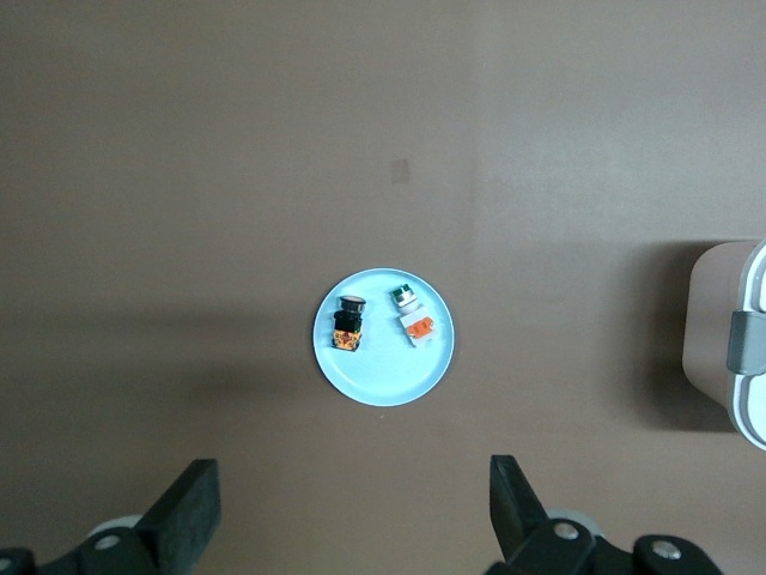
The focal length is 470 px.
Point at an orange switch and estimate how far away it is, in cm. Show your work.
Location: (419, 326)
Opposite edges: (400, 287), (426, 342)
Size in the image = √((426 − 400)² + (342 − 287)²) = 61 px
Actual size ≈ 7.9 cm
Distance = focal length × actual size / size in the image = 470 × 7.9 / 61 = 60.9 cm
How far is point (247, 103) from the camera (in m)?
0.588
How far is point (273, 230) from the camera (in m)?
0.608
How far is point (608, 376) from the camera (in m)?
0.619
